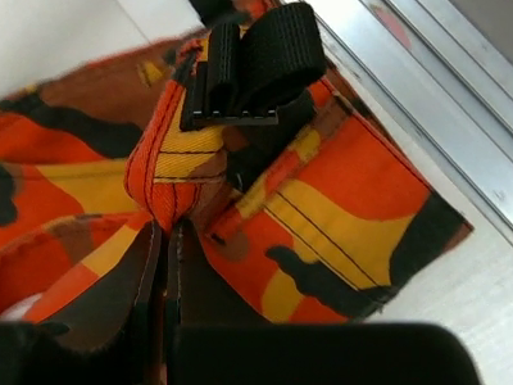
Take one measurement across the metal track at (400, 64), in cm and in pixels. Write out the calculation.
Actual size: about 5.6 cm
Edge pixels: (370, 94), (457, 10)
Size in the image = sqrt((457 - 370)^2 + (94 - 10)^2) = 121 px
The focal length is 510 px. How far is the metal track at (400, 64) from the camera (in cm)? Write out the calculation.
Depth = focal length * actual size / size in the image = 510 * 5.6 / 121 = 23.6 cm
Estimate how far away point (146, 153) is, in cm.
13.1
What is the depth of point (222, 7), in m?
0.232
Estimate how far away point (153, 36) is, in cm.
24.8
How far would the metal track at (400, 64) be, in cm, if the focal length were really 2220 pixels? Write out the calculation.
Depth = focal length * actual size / size in the image = 2220 * 5.6 / 121 = 102.7 cm
